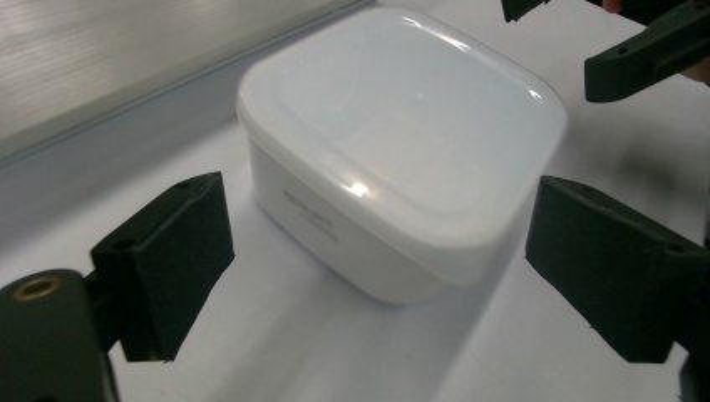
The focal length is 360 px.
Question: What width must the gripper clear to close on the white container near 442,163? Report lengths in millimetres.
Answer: 109 millimetres

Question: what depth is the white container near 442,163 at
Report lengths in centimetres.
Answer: 13.4 centimetres

